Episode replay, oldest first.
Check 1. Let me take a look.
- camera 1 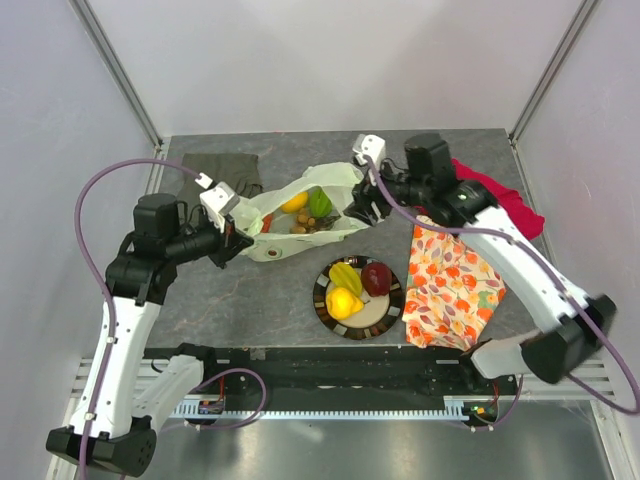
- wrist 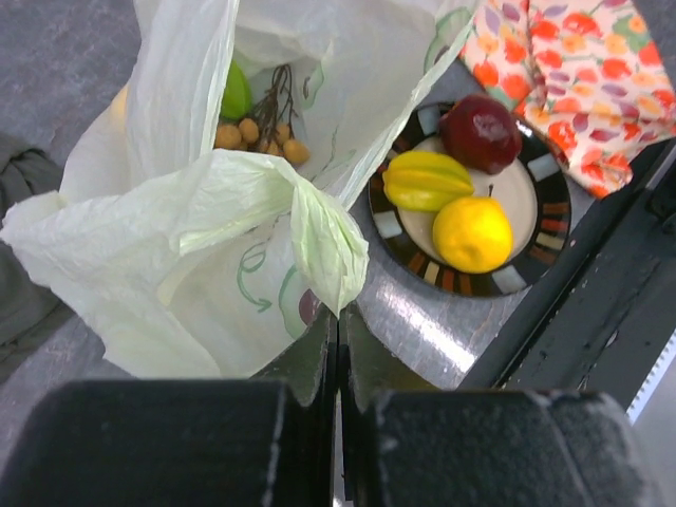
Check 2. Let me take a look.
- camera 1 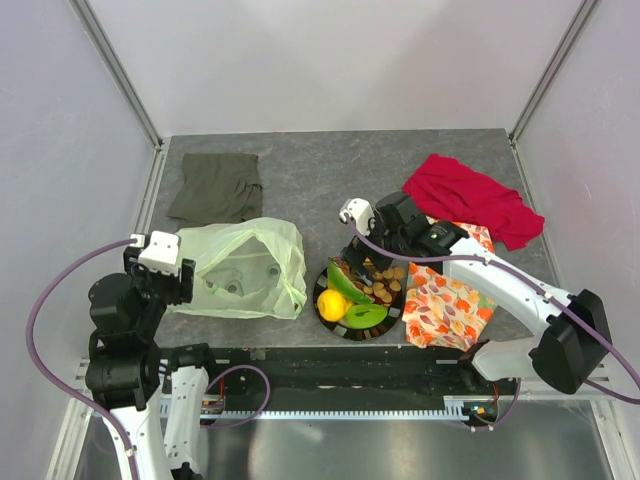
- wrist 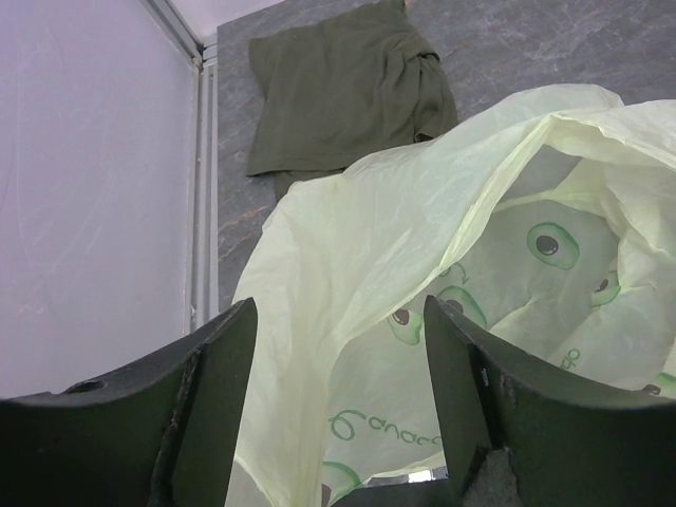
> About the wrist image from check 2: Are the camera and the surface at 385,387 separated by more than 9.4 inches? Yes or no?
yes
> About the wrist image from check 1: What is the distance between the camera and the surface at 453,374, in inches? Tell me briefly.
The surface at 453,374 sits 16.3 inches from the camera.
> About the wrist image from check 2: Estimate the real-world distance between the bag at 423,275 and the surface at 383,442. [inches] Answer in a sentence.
The bag at 423,275 and the surface at 383,442 are 8.6 inches apart.
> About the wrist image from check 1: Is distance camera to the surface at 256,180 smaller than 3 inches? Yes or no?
no
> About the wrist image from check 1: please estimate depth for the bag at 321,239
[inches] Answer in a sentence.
From where the picture was taken, the bag at 321,239 is about 5.0 inches away.
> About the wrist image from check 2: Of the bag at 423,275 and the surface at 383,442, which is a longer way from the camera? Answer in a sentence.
Of the two, the bag at 423,275 and the surface at 383,442, the farther is the surface at 383,442.
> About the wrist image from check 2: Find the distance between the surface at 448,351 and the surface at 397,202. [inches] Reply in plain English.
Straight-line distance, the surface at 448,351 to the surface at 397,202: 6.3 inches.
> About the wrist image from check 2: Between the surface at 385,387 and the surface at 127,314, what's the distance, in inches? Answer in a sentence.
The estimated distance from the surface at 127,314 to the surface at 385,387 is 11.7 inches.
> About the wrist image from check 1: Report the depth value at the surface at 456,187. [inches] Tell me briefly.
The depth of the surface at 456,187 is 16.0 inches.
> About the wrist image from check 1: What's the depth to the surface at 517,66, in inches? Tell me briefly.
The depth of the surface at 517,66 is 19.6 inches.
